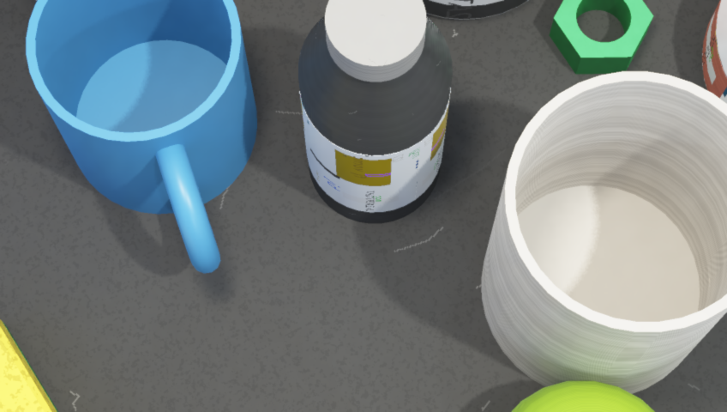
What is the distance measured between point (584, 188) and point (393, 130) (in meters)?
0.116

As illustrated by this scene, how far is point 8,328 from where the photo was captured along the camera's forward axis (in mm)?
593

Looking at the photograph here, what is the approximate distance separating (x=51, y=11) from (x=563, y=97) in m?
0.175

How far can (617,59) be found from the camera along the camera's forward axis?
60.6 centimetres

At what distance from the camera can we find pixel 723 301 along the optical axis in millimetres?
481

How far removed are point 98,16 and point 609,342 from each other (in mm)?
218

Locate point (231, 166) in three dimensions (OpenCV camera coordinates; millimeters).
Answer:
(-48, -14, 594)

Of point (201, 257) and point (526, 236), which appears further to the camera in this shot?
point (526, 236)

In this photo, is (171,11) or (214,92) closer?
(214,92)

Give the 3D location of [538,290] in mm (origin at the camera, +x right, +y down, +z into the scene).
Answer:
(52, 25, 490)

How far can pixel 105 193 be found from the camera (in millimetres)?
601

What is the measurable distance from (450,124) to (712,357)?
0.421 ft

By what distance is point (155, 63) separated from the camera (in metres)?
0.618

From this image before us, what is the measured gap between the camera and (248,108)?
22.77 inches

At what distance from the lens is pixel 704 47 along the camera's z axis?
0.614 meters

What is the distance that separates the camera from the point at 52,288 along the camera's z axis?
59.7 cm

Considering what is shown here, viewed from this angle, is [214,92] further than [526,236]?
No
